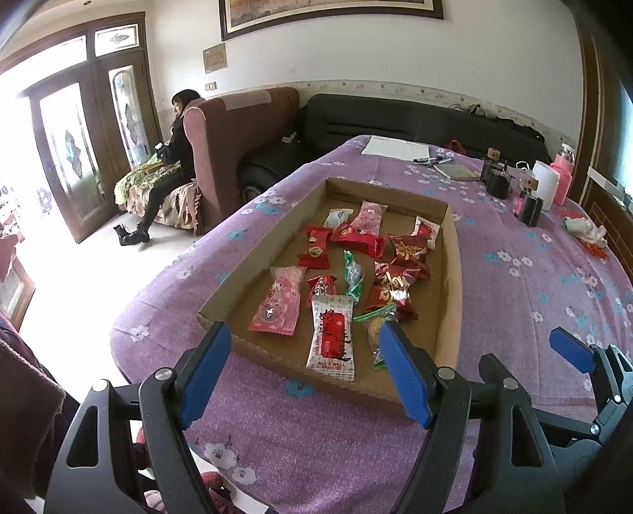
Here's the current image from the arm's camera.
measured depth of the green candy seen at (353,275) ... 23.4 cm
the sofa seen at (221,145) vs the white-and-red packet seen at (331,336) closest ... the white-and-red packet
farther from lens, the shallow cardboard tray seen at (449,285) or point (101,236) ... point (101,236)
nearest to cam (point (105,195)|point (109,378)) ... point (109,378)
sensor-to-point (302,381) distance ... 16.6 cm
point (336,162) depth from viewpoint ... 51.7 cm
